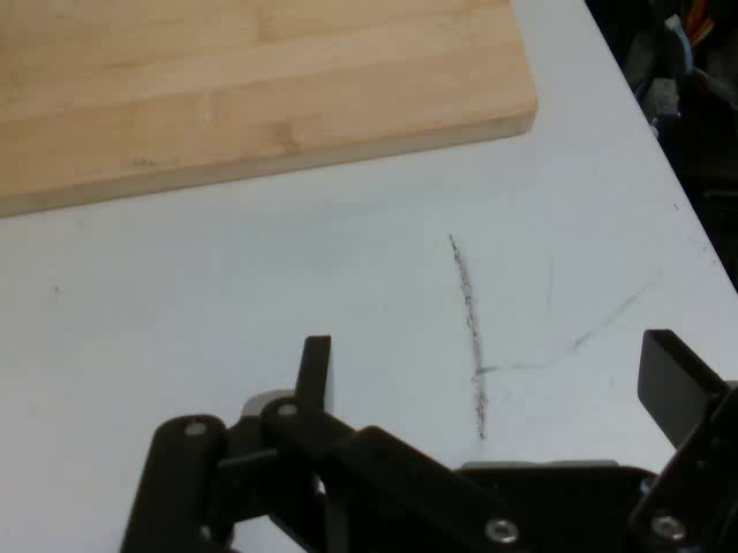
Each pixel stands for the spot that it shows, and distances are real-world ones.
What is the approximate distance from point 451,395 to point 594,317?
0.256ft

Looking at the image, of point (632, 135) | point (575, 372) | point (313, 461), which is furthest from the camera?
point (632, 135)

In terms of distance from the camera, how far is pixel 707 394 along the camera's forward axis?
0.143 metres

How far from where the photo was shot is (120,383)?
324 millimetres

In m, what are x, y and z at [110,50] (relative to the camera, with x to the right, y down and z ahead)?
(-0.142, -0.124, 0.387)

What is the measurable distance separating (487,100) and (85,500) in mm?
269

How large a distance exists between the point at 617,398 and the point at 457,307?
8.2cm

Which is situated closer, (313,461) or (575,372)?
(313,461)

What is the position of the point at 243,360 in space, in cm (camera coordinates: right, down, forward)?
(-5.9, 4.0, 32.6)

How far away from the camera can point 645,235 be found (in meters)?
0.345

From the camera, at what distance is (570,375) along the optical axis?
1.044 feet

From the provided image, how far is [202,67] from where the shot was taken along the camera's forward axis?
37.9 centimetres

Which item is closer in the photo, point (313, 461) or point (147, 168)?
point (313, 461)

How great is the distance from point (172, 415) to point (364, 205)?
138 millimetres

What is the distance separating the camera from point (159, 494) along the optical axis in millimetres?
109

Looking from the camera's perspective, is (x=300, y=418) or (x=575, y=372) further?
(x=575, y=372)

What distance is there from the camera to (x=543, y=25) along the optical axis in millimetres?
399

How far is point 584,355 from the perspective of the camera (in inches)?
12.67

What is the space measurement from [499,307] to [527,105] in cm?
10.8

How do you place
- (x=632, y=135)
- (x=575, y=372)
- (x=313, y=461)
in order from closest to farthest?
(x=313, y=461)
(x=575, y=372)
(x=632, y=135)

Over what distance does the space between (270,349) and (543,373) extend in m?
0.127

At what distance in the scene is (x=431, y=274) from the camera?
34.0 cm

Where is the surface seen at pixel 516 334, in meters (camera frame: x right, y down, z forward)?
(0.068, 0.028, 0.327)
